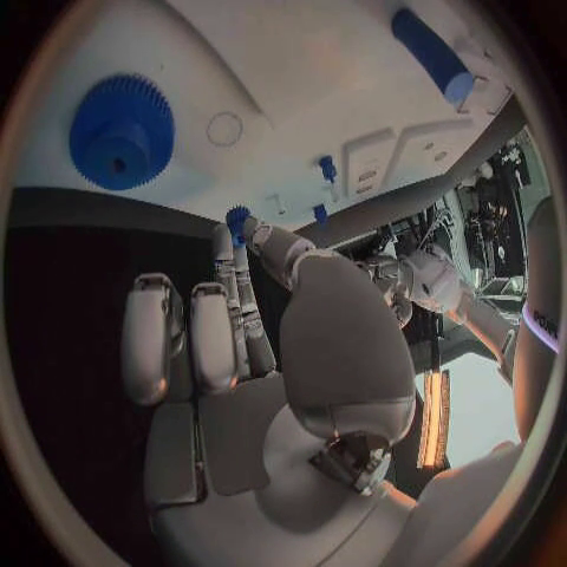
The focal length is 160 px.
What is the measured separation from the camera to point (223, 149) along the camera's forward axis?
98 mm

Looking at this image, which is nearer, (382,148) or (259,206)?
(382,148)

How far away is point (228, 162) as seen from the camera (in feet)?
0.36

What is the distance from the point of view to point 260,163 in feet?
0.41

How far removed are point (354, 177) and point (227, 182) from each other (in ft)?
0.49

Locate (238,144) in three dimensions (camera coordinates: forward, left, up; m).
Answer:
(0.098, 0.030, 0.081)

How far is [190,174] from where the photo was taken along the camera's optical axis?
107mm

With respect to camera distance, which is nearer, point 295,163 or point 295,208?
point 295,163

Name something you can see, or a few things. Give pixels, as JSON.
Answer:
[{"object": "blue gear", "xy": [122, 131]}]

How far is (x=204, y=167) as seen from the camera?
0.349ft

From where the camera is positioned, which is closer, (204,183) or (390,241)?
(204,183)

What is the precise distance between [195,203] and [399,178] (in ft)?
0.95

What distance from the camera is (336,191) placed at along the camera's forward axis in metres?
0.21

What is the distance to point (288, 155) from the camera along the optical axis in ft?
0.41

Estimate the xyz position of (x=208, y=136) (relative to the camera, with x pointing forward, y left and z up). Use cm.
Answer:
(8.2, 4.7, 7.8)

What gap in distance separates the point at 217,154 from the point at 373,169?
17.5 centimetres

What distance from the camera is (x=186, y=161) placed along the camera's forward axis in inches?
3.66

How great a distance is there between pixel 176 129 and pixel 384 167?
0.22 meters
